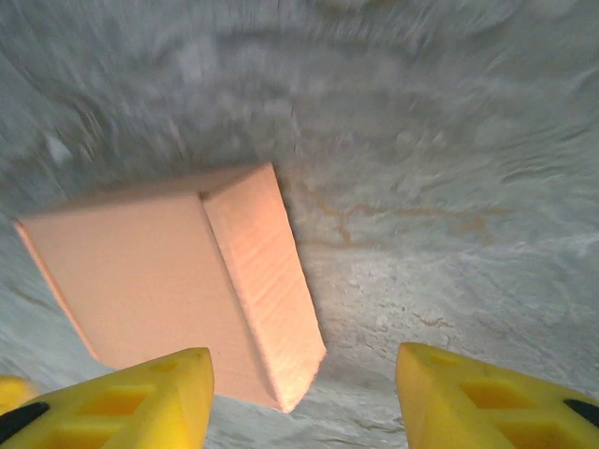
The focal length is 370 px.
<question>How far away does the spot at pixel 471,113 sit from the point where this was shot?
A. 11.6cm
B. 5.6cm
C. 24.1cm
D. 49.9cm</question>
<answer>A. 11.6cm</answer>
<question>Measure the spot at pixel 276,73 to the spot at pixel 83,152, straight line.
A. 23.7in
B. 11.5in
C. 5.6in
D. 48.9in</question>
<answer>C. 5.6in</answer>
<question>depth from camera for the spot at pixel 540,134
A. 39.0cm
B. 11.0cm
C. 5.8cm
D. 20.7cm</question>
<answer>B. 11.0cm</answer>
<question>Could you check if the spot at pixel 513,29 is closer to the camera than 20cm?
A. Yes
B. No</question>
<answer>A. Yes</answer>
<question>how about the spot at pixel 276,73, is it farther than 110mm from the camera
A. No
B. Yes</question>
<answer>B. Yes</answer>
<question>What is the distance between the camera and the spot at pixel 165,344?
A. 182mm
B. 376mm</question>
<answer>A. 182mm</answer>
